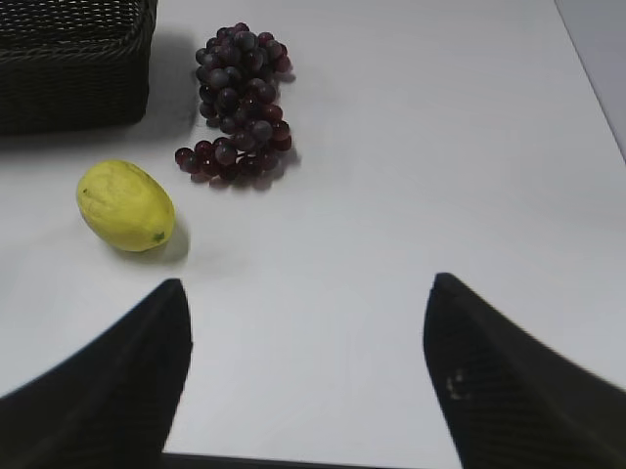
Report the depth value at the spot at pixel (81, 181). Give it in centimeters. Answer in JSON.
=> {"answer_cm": 36.8}
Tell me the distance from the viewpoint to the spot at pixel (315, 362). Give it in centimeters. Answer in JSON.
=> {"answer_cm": 33.6}
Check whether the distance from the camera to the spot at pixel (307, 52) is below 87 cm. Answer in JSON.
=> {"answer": true}
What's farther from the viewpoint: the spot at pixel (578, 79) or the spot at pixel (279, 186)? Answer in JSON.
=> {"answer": "spot at pixel (578, 79)"}
